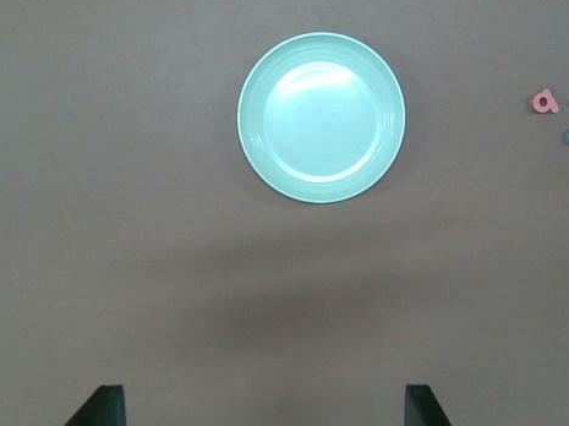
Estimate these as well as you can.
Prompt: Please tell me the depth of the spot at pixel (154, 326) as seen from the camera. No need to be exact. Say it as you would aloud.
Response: twenty-five inches

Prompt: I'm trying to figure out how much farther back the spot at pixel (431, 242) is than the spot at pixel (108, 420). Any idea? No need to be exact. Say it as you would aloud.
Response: nineteen inches

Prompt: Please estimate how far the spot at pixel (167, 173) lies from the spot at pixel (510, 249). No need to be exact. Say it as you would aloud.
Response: eighteen inches

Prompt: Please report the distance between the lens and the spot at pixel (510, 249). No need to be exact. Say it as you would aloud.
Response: twenty-four inches

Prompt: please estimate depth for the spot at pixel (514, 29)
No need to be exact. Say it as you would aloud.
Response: twenty-two inches

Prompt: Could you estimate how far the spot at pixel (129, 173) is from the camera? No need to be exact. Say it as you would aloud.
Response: twenty-four inches

